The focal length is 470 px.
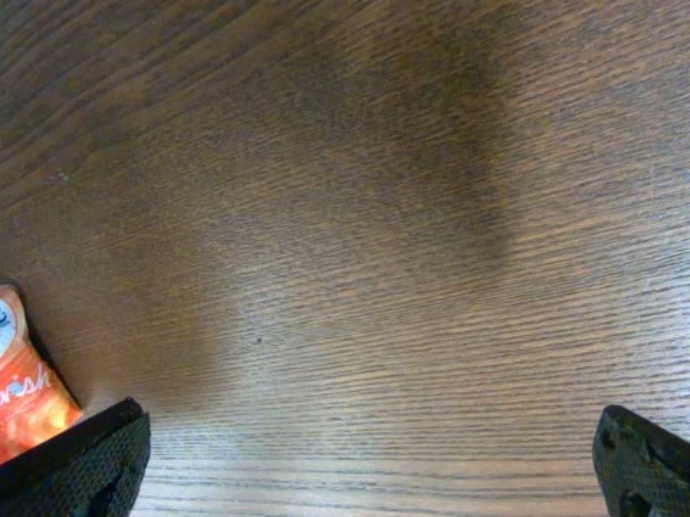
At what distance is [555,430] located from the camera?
139mm

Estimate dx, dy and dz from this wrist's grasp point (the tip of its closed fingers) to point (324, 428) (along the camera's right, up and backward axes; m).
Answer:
(-0.013, -0.029, -0.082)

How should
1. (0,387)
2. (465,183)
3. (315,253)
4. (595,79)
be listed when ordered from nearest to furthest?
(595,79), (465,183), (315,253), (0,387)

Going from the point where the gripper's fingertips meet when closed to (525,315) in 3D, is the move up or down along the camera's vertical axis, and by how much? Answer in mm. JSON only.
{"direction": "up", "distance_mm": 19}

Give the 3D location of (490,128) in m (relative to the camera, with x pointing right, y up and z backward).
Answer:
(0.035, 0.031, -0.109)

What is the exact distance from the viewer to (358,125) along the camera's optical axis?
12.0cm

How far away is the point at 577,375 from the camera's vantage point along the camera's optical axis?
128 millimetres

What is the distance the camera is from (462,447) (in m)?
0.156

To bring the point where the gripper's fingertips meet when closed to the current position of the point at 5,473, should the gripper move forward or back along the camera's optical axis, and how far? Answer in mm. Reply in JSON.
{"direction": "back", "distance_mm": 28}

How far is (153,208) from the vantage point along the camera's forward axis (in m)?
0.159

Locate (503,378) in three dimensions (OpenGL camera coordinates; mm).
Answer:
(48, -36, -137)

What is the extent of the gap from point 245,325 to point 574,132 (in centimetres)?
12.0

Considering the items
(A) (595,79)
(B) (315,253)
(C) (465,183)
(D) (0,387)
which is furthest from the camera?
(D) (0,387)

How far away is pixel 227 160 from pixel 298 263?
3.7 cm

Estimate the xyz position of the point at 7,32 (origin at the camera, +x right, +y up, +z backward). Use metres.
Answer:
(-0.104, 0.070, -0.149)

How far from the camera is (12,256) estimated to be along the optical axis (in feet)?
0.655

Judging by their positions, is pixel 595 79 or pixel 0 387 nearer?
pixel 595 79

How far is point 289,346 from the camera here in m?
0.164

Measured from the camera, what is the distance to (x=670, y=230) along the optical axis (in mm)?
103

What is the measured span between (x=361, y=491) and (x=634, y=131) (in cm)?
15.9

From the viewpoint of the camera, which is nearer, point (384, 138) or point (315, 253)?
point (384, 138)

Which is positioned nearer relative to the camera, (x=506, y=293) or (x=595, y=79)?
(x=595, y=79)

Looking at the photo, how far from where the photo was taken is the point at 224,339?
174 mm

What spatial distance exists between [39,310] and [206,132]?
0.132 meters

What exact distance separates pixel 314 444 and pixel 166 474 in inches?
3.85

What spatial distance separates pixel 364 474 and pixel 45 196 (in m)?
0.158

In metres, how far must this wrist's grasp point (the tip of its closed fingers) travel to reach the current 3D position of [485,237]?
0.057
